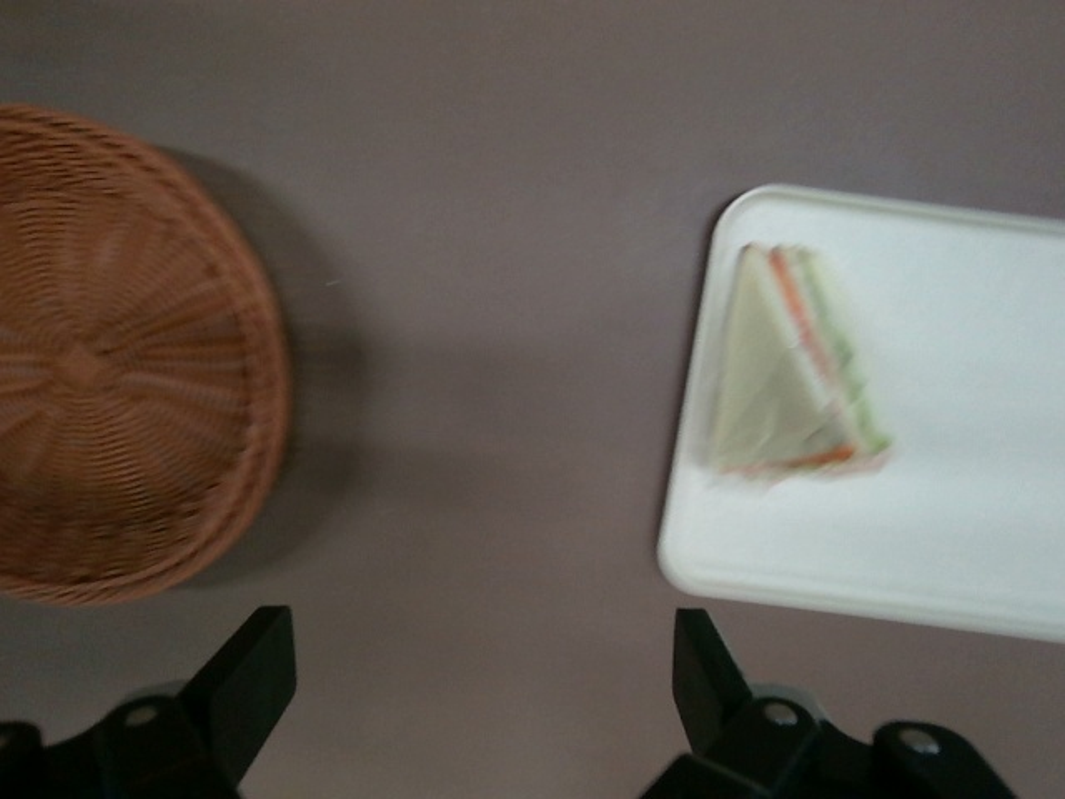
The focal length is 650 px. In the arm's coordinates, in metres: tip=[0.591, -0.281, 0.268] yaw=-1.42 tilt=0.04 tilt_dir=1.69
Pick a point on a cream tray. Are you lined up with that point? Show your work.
Cream tray: pixel (965, 533)
Spot straight below the gripper: (530, 421)
Error right in the picture ~ 0.289 m
Error up in the picture ~ -0.076 m
Picture right, in the arm's axes = (cos(yaw), sin(yaw)) = (cos(-1.42), sin(-1.42)) = (0.150, -0.989)
Picture up, in the arm's axes = (-sin(yaw), cos(yaw)) = (0.989, 0.150)
Move = error right * picture right + error up * picture up = 0.289 * (0.150, -0.989) + (-0.076) * (0.989, 0.150) = (-0.032, -0.297) m
New position = tip + move = (0.591, -0.281) + (-0.032, -0.297) = (0.559, -0.578) m
Distance to move = sqrt((-0.032)**2 + (-0.297)**2) = 0.299 m
Lined up (within 0.02 m)? 0.299 >= 0.02, so no
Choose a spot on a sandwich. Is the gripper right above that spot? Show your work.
Sandwich: pixel (792, 365)
Spot straight below the gripper: (530, 421)
Error right in the picture ~ 0.165 m
Error up in the picture ~ 0.037 m
Picture right, in the arm's axes = (cos(yaw), sin(yaw)) = (cos(-1.42), sin(-1.42)) = (0.150, -0.989)
Picture up, in the arm's axes = (-sin(yaw), cos(yaw)) = (0.989, 0.150)
Move = error right * picture right + error up * picture up = 0.165 * (0.150, -0.989) + 0.037 * (0.989, 0.150) = (0.061, -0.158) m
New position = tip + move = (0.591, -0.281) + (0.061, -0.158) = (0.652, -0.439) m
Distance to move = sqrt(0.061**2 + (-0.158)**2) = 0.169 m
Lined up (within 0.02 m)? 0.169 >= 0.02, so no
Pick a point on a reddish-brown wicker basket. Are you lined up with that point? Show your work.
Reddish-brown wicker basket: pixel (118, 348)
Spot straight below the gripper: (530, 421)
Error right in the picture ~ -0.262 m
Error up in the picture ~ 0.050 m
Picture right, in the arm's axes = (cos(yaw), sin(yaw)) = (cos(-1.42), sin(-1.42)) = (0.150, -0.989)
Picture up, in the arm's axes = (-sin(yaw), cos(yaw)) = (0.989, 0.150)
Move = error right * picture right + error up * picture up = -0.262 * (0.150, -0.989) + 0.050 * (0.989, 0.150) = (0.010, 0.267) m
New position = tip + move = (0.591, -0.281) + (0.010, 0.267) = (0.601, -0.014) m
Distance to move = sqrt(0.010**2 + 0.267**2) = 0.267 m
Lined up (within 0.02 m)? 0.267 >= 0.02, so no
